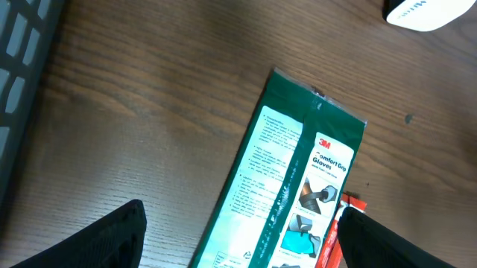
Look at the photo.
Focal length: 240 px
Q: What lateral offset separates the mint-green packet at (280, 196) from the gripper's fingertips?
A: right: 1.7 inches
Q: how do i move the hand so it points straight at the red stick packet at (332, 254), left/right and up/down
A: right: 4.2 inches, down: 7.0 inches
Q: How far ahead of the fingertips is the red stick packet at (332, 254), measured along the gripper's pointing direction?
A: ~4.7 inches
